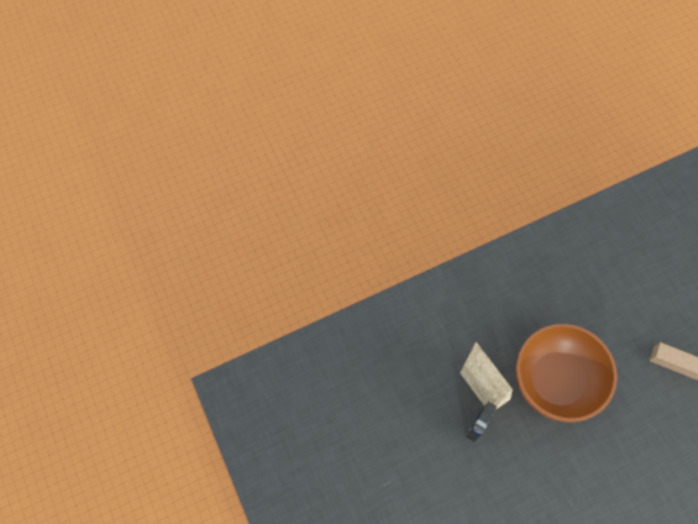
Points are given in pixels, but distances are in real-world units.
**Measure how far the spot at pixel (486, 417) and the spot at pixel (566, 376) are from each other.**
179 millimeters

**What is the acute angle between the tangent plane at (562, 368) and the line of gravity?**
90°

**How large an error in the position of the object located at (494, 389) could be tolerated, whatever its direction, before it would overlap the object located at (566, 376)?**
19 millimeters

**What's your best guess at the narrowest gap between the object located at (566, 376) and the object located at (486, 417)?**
52 millimeters

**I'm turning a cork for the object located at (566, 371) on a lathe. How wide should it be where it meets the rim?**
140 millimeters

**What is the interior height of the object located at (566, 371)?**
47 millimeters

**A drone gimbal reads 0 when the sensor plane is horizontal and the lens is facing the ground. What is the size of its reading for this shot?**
22°

